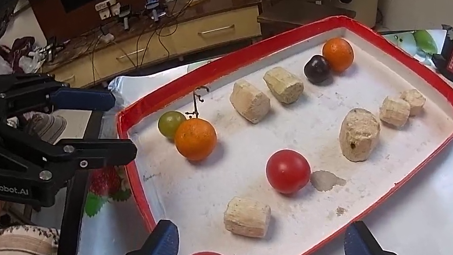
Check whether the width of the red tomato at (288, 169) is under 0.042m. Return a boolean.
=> true
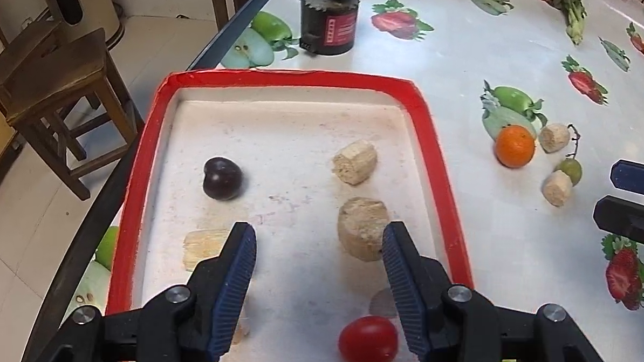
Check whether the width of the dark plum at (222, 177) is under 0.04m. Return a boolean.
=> true
